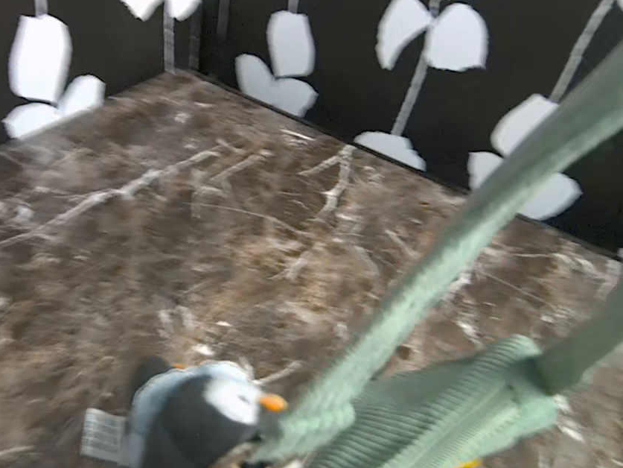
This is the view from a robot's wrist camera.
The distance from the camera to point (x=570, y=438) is 40.7 cm.
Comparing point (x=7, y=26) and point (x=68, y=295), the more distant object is point (x=7, y=26).
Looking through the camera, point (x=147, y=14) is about 68.0 cm away.
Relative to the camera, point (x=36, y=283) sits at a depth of 40.2 cm.
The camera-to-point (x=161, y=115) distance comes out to 65.8 cm.
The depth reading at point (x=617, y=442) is 41.5 cm.
